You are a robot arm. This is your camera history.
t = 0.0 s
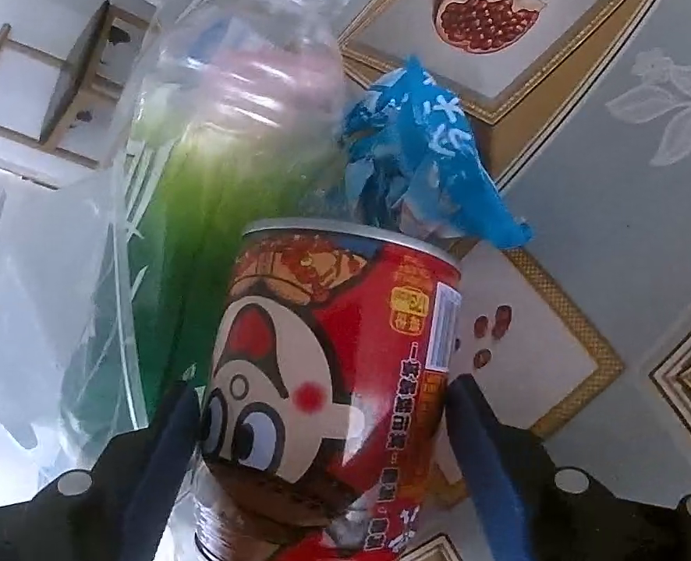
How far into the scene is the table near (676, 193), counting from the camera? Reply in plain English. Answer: About 10.7 cm from the camera.
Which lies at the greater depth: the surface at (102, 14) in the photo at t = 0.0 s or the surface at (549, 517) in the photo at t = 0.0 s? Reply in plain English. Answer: The farther one is the surface at (102, 14) in the photo at t = 0.0 s.
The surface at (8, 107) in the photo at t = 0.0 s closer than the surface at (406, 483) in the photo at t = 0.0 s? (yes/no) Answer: no
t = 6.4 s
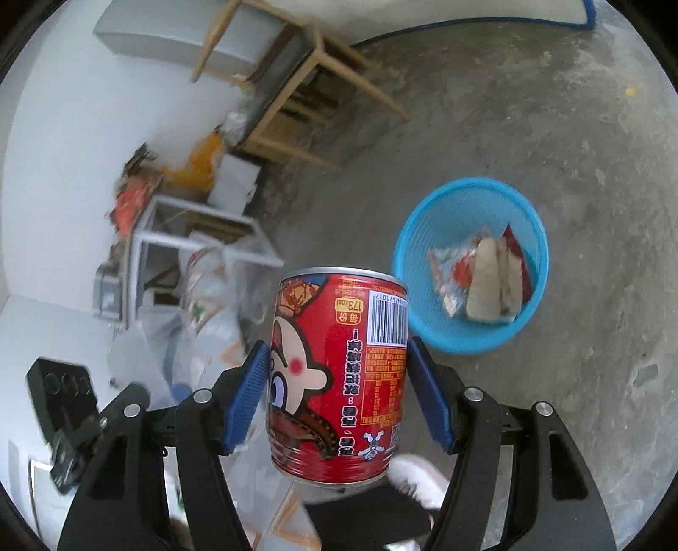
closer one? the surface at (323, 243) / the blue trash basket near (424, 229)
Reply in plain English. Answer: I'd say the blue trash basket near (424, 229).
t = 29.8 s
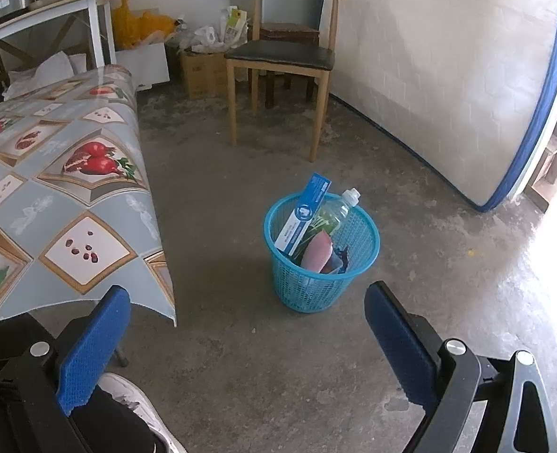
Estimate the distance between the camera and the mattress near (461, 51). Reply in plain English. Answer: It's 87.7 cm away.
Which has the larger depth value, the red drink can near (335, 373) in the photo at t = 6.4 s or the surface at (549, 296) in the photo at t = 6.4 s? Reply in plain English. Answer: The surface at (549, 296) in the photo at t = 6.4 s is farther.
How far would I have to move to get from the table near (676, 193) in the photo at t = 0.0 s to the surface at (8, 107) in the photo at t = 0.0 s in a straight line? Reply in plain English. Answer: It's about 176.1 cm.
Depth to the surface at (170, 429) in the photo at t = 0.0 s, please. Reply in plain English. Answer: Approximately 9.5 cm.
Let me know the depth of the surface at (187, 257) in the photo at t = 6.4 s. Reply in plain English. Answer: Roughly 148.3 cm from the viewpoint.
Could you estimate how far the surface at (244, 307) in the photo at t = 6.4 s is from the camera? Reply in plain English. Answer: Its depth is about 141.7 cm.
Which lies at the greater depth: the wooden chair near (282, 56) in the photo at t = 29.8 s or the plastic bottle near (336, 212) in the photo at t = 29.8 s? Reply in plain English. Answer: That's the wooden chair.
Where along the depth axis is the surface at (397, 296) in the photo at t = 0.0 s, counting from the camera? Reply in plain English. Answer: 10.2 cm from the camera.
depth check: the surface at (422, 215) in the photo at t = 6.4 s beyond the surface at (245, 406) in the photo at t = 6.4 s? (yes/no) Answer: yes
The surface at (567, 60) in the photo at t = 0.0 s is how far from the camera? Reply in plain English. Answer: 14.0 cm from the camera.
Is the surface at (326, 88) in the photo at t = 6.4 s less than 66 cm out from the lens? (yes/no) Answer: no
